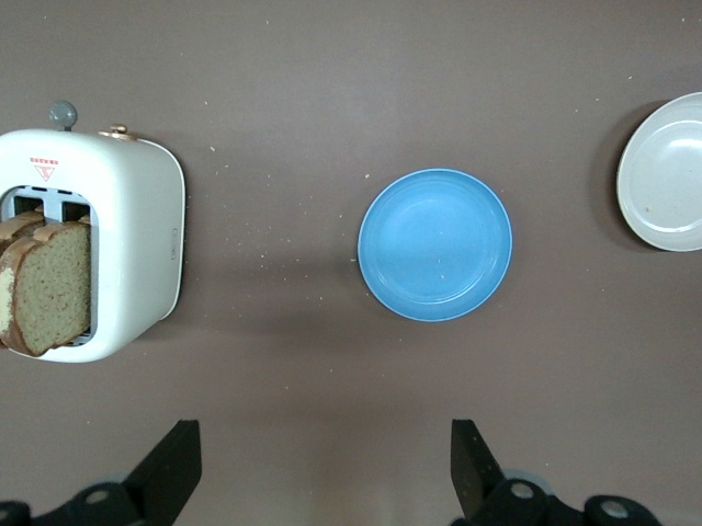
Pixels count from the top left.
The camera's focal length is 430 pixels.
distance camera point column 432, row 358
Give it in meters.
Roughly 0.602 meters from the viewpoint.
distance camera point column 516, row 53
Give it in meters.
Roughly 0.518 meters from the viewpoint.
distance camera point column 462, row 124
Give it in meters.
Roughly 0.535 meters from the viewpoint.
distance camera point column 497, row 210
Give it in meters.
Roughly 0.541 meters from the viewpoint.
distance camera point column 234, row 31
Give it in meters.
Roughly 0.502 meters from the viewpoint.
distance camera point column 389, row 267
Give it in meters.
Roughly 0.563 meters from the viewpoint.
